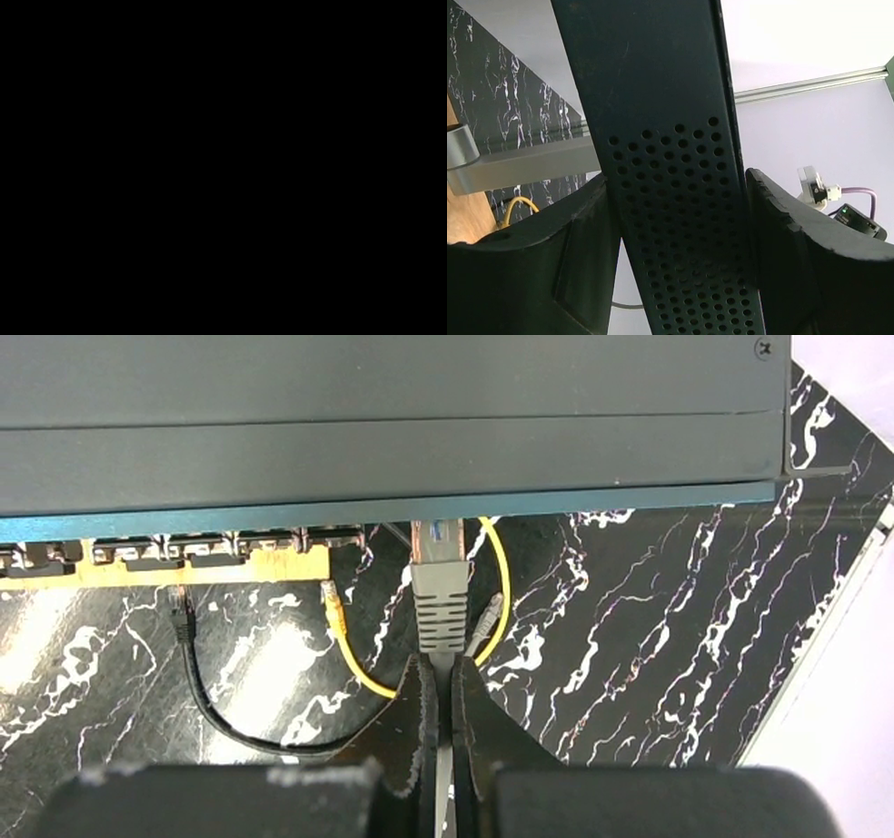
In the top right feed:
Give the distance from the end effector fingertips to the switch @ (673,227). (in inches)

1.4

